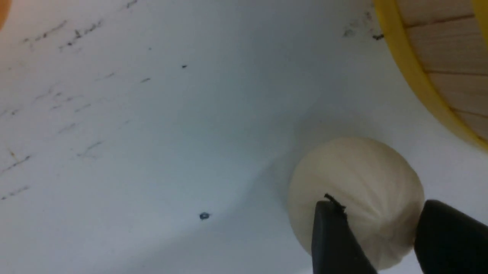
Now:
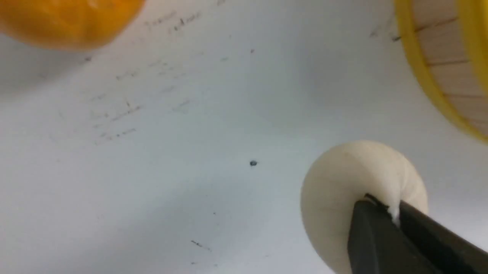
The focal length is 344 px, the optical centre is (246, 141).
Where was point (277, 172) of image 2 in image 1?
[235, 222]
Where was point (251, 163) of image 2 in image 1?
[201, 216]
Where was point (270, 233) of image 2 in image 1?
out of view
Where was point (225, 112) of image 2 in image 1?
[155, 151]
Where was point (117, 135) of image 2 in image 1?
[7, 196]
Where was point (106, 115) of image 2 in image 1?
out of view
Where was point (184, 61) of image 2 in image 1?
[87, 87]
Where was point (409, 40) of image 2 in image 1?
[397, 38]
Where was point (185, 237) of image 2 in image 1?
out of view
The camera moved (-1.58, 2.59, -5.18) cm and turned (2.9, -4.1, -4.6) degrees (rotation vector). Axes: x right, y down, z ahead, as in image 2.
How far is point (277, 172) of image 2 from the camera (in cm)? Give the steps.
Match in image 1: (235, 222)
Lens distortion: small
Corrected for the turn = (235, 222) rotated by (-2.9, 4.1, 4.6) degrees = (252, 240)
Shift in y = 240 - 172 = 68 px
Pixels from centre = 240 - 141 = 99 px
Depth = (focal length · move down - pixels from centre · move ahead) / shift = (344 · 2.59 - 99 · (-5.18)) / 68 = (890.96 - (-512.82)) / 68 = 1403.78 / 68 = 20.6 cm
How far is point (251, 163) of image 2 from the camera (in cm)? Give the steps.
Match in image 1: (201, 216)
Lens distortion: small
Corrected for the turn = (201, 216) rotated by (-2.9, 4.1, 4.6) degrees = (219, 231)
Shift in y = 231 - 163 = 68 px
Pixels from centre = 231 - 141 = 90 px
Depth = (focal length · move down - pixels from centre · move ahead) / shift = (344 · 2.59 - 90 · (-5.18)) / 68 = (890.96 - (-466.2)) / 68 = 1357.16 / 68 = 20.0 cm
